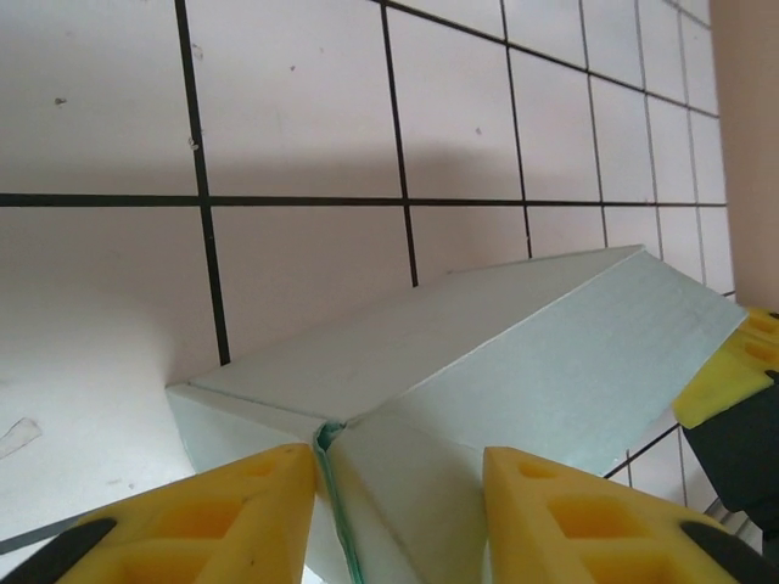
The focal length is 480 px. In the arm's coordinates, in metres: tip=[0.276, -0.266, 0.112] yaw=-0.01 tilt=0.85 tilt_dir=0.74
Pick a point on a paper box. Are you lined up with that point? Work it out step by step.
Paper box: at (387, 371)
Where the gripper would land, going straight down: (394, 469)
Gap right in the image ≈ 0.013 m
Gap up in the image ≈ 0.017 m
Image right, in the arm's axes = (cos(yaw), sin(yaw)) = (cos(-0.01), sin(-0.01)) = (1.000, -0.010)
Image up, in the arm's axes = (-sin(yaw), cos(yaw)) = (0.010, 1.000)
Move = gap right × image right + gap up × image up = 0.013 × (1.000, -0.010) + 0.017 × (0.010, 1.000) = (0.013, 0.017) m
New position = tip + move = (0.276, -0.266) + (0.013, 0.017) = (0.289, -0.249) m
Distance to move = √(0.013² + 0.017²) = 0.021 m
Lined up (within 0.02 m)? 0.021 ≥ 0.02, so no
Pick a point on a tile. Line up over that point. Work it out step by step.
Tile: at (455, 108)
Where the gripper would land, going straight down: (394, 469)
Gap right in the image ≈ 0.132 m
Gap up in the image ≈ 0.150 m
Image right, in the arm's axes = (cos(yaw), sin(yaw)) = (cos(-0.01), sin(-0.01)) = (1.000, -0.010)
Image up, in the arm's axes = (-sin(yaw), cos(yaw)) = (0.010, 1.000)
Move = gap right × image right + gap up × image up = 0.132 × (1.000, -0.010) + 0.150 × (0.010, 1.000) = (0.134, 0.149) m
New position = tip + move = (0.276, -0.266) + (0.134, 0.149) = (0.410, -0.117) m
Distance to move = √(0.134² + 0.149²) = 0.200 m
Lined up to begin with (within 0.02 m)? 0.200 ≥ 0.02, so no
